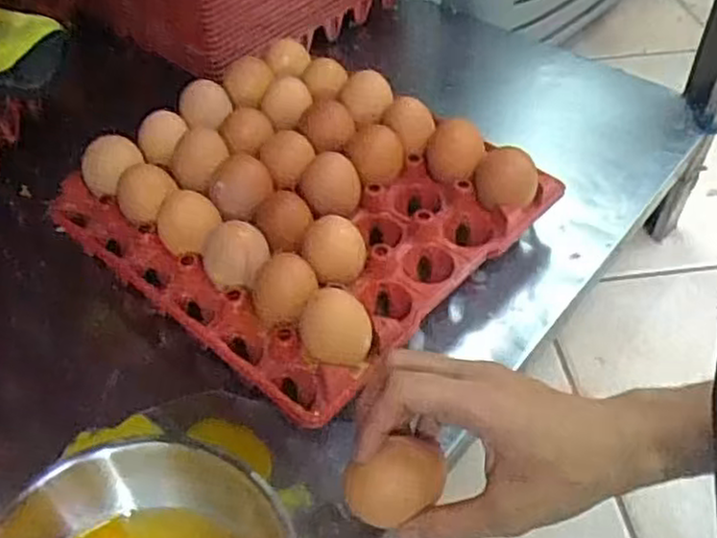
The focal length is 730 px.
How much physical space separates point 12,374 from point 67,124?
0.24 meters

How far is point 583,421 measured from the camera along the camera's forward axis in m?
0.36

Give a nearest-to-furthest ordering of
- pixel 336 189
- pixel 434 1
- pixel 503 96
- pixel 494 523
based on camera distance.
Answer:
pixel 494 523, pixel 336 189, pixel 503 96, pixel 434 1

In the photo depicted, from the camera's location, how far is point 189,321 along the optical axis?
0.48 metres

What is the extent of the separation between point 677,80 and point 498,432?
0.86 m

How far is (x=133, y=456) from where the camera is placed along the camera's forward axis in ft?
1.31

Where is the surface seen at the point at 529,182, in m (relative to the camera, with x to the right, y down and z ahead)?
(0.128, -0.065, 0.551)

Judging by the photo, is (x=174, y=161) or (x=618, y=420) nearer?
(x=618, y=420)

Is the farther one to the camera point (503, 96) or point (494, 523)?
point (503, 96)

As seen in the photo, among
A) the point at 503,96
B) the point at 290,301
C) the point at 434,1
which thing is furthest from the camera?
the point at 434,1

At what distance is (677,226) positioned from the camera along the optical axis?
826mm

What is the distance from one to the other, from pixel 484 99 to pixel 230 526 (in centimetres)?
48.7

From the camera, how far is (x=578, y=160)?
0.67 metres

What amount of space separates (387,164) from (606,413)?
0.27 metres

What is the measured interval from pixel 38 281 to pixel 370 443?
419mm

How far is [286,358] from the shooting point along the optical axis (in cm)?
45.8

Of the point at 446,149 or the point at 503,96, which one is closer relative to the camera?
the point at 446,149

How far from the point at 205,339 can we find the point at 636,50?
33.45 inches

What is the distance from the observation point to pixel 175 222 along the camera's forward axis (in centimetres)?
50.7

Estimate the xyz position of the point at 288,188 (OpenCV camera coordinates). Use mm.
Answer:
(-52, -60, 542)

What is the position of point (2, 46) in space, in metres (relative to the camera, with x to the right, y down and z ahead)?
(-0.254, -0.159, 0.518)

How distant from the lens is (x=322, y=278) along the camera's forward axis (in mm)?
489

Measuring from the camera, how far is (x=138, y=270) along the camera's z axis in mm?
517
